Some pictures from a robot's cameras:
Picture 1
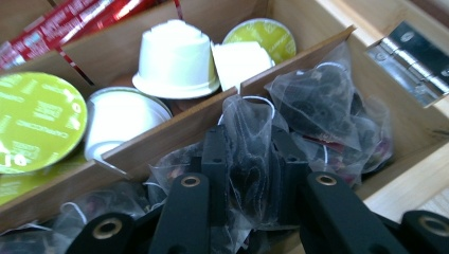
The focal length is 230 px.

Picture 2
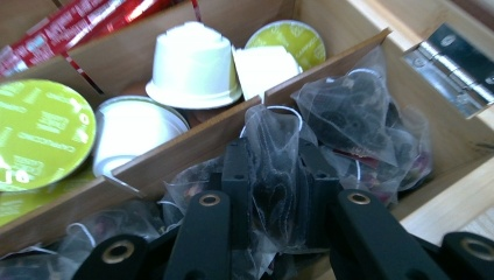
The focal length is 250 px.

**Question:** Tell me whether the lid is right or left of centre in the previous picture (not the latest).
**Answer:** left

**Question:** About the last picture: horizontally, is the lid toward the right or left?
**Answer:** left

